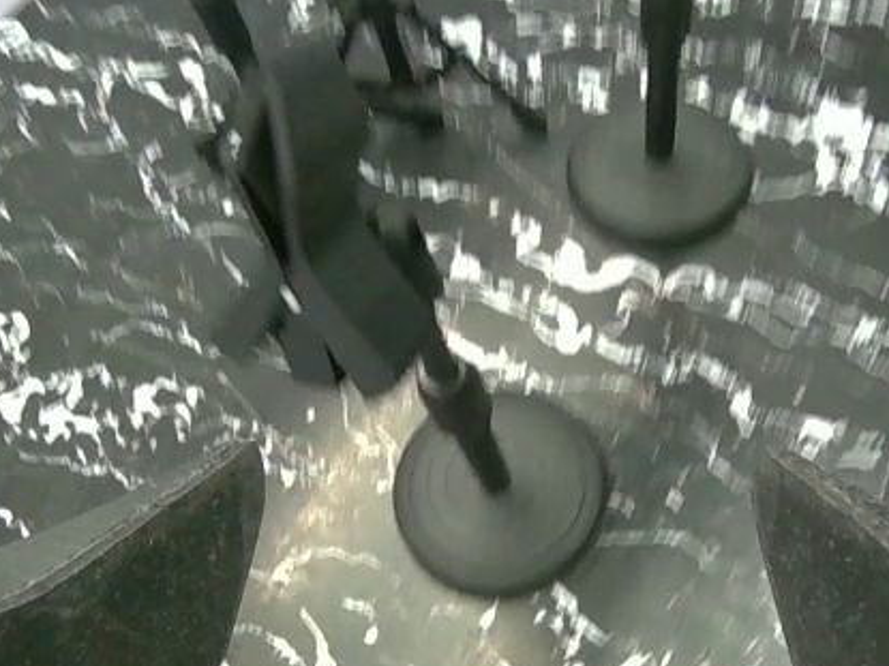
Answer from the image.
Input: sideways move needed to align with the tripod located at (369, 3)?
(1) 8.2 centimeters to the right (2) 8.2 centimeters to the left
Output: 2
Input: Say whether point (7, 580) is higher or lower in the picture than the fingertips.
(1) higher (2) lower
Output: 2
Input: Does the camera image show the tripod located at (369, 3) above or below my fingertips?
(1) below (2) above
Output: 2
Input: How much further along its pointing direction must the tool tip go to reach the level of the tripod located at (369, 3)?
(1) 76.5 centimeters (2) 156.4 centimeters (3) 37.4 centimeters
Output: 3
